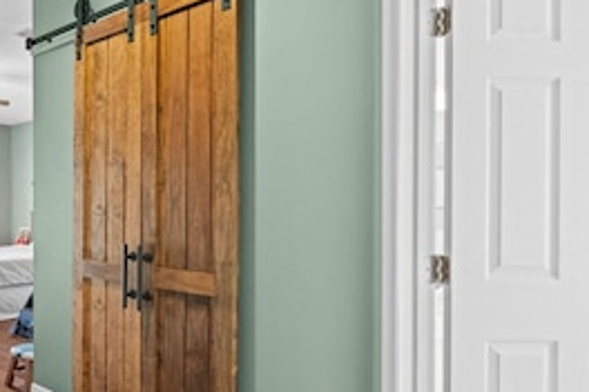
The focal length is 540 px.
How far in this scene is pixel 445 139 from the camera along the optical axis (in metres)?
1.87

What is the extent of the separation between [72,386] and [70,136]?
137cm

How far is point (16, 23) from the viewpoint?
3.69 metres

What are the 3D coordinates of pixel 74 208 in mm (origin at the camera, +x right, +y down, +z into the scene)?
(-1144, 61, 2590)

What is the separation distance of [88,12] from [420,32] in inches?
65.0

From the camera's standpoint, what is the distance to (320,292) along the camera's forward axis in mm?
2033

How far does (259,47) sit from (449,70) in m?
0.68

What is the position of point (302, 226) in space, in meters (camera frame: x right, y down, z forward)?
(0.00, 0.11, 2.06)

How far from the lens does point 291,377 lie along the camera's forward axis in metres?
2.07

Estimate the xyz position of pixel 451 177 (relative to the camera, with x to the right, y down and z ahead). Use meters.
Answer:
(0.42, -0.05, 1.84)

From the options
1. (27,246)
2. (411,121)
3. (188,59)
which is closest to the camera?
(411,121)

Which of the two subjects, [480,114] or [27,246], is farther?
[27,246]

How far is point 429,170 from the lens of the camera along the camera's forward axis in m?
1.83

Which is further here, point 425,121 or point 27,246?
point 27,246

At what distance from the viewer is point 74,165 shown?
8.49ft

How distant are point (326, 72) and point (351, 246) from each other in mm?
615

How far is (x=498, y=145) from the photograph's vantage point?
1.87 metres

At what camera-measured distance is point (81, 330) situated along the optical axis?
8.35ft

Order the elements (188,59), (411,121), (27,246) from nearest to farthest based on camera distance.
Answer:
(411,121), (188,59), (27,246)

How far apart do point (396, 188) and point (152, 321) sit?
1.19m

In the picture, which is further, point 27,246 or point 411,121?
point 27,246

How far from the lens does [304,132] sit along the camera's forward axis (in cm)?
206

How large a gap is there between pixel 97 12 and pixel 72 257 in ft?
4.24
